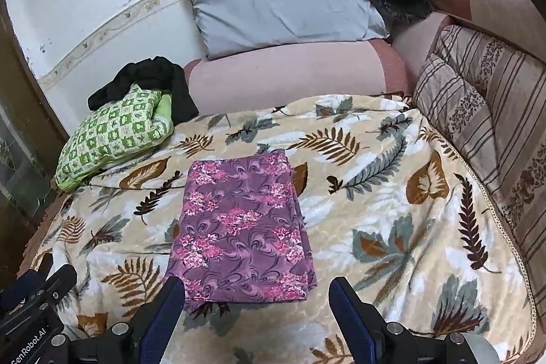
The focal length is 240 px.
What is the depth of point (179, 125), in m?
0.726
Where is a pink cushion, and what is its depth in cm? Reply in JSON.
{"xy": [265, 78], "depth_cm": 63.7}
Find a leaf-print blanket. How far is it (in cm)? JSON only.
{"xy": [398, 216], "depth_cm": 33.5}
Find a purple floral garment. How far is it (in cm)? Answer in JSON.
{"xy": [241, 245], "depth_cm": 34.6}
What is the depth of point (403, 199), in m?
0.352
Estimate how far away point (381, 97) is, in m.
0.575
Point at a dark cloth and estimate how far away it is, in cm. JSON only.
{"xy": [156, 73], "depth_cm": 66.7}
